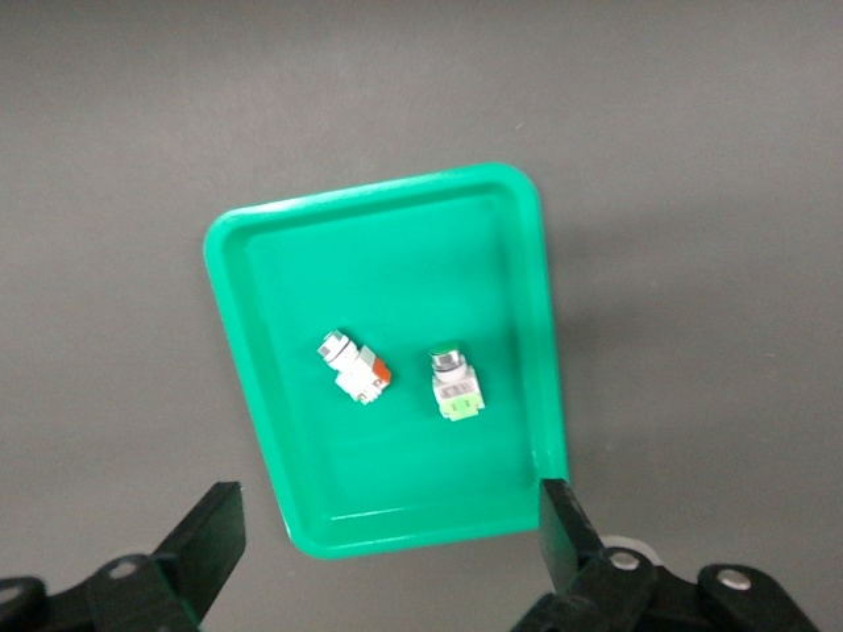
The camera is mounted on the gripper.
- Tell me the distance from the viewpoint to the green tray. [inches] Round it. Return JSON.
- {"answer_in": 17}
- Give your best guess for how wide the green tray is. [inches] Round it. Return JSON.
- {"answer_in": 10}
